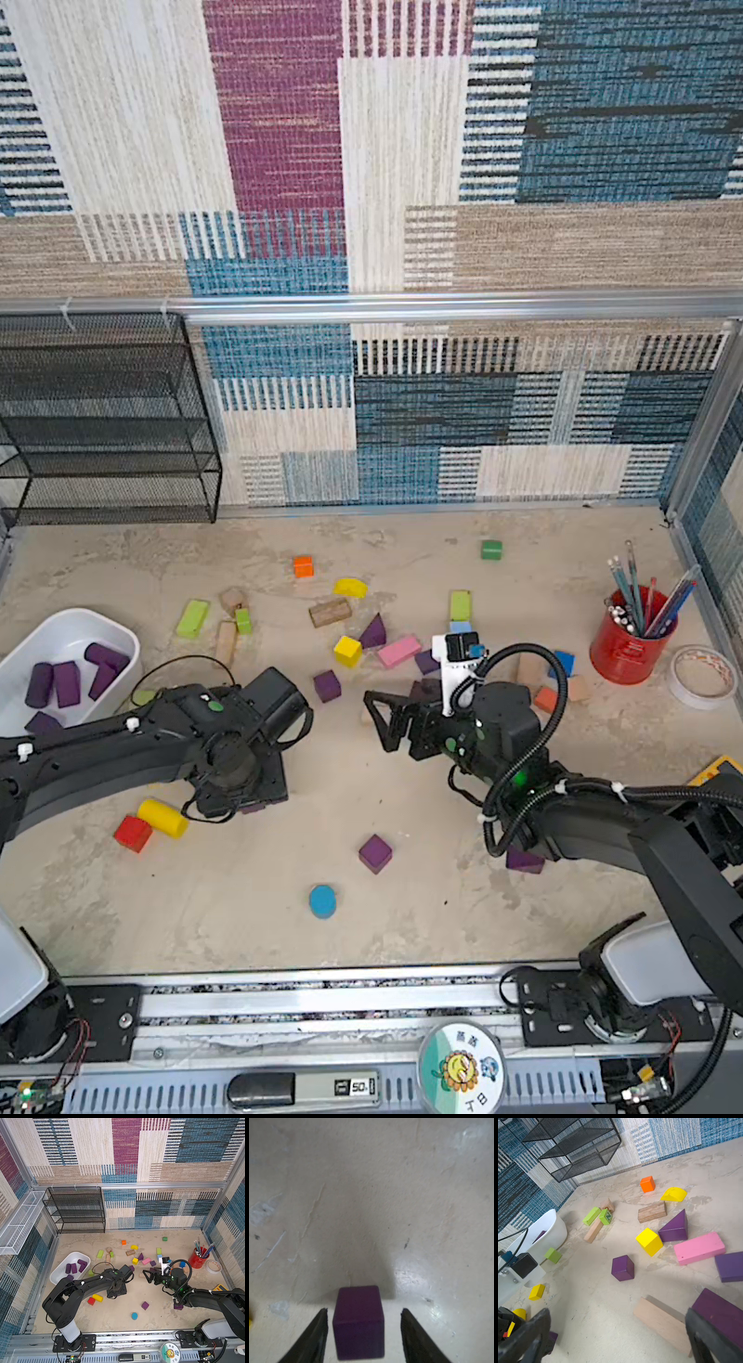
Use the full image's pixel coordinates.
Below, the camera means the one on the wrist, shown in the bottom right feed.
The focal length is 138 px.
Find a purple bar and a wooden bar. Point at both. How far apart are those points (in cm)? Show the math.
Purple bar: at (732, 1322), depth ~ 13.6 cm
Wooden bar: at (660, 1322), depth ~ 16.8 cm
Gap across the image ~ 6.4 cm
Depth gap = 16.8 - 13.6 = 3.2 cm
Straight-line distance = sqrt(gap across the image**2 + depth gap**2) = sqrt(6.4**2 + 3.2**2) = 7.2 cm
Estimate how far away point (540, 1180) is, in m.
0.68
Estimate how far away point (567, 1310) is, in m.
0.27
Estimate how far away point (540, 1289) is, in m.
0.34
